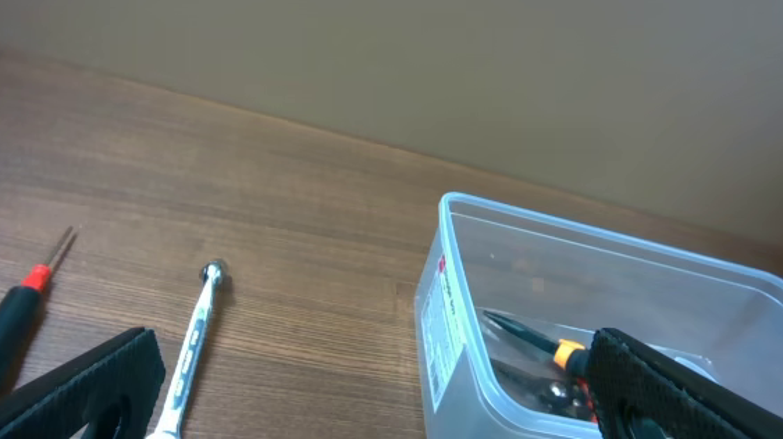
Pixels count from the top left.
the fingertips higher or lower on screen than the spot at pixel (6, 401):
higher
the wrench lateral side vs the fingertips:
left
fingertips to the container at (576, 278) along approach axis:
0.233 metres
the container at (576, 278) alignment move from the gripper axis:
right by 0.164 metres, down by 0.158 metres
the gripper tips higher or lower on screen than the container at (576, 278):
lower
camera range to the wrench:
0.313 metres
